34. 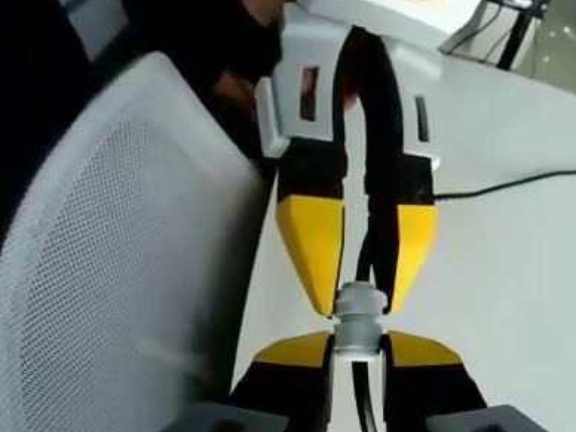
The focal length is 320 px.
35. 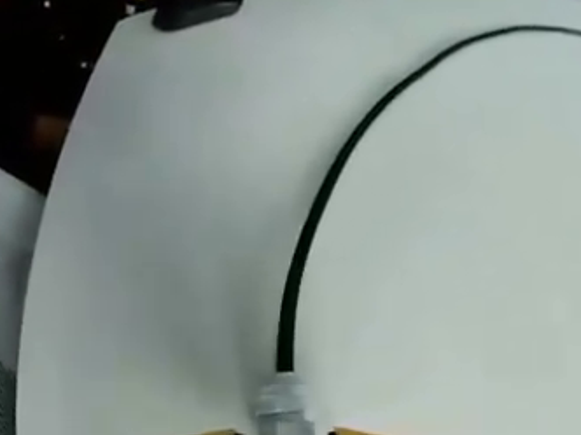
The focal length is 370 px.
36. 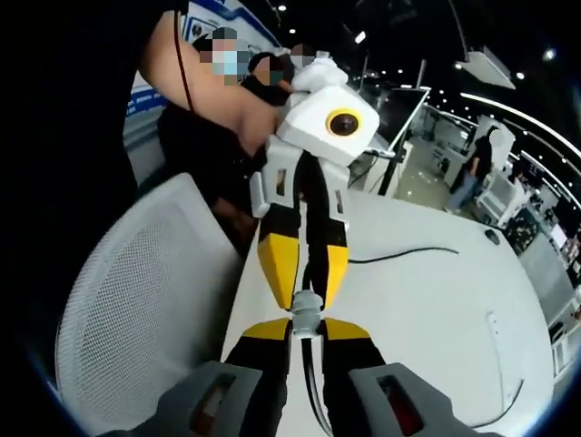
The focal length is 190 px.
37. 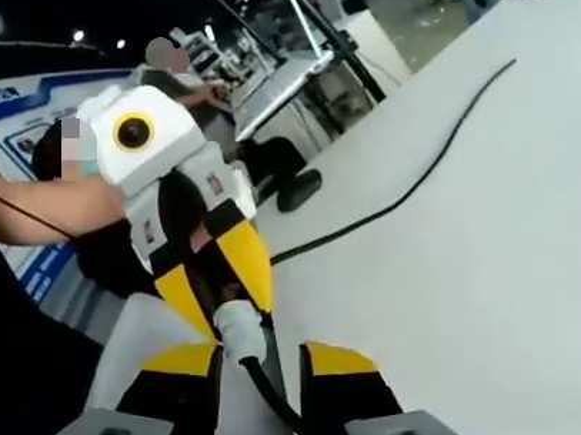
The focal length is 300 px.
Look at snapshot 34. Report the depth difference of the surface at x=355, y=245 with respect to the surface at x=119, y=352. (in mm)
67
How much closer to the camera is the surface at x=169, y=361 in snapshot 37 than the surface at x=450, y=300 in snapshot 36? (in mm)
218
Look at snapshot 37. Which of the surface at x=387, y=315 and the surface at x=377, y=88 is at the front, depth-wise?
surface at x=387, y=315
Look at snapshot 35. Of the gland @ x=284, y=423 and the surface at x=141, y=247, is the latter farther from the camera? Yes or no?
yes
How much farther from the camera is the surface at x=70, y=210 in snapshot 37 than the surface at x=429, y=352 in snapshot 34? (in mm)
224
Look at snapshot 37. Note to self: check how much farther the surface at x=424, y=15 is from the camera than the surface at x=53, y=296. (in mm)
1899
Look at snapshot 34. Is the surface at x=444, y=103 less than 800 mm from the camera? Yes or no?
yes
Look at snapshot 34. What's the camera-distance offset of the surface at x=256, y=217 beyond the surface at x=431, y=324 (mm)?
111
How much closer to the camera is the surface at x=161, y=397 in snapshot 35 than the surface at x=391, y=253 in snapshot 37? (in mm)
196
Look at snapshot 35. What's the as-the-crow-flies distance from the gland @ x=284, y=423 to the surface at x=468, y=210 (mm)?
136
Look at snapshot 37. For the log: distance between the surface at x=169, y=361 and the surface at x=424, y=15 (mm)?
4449
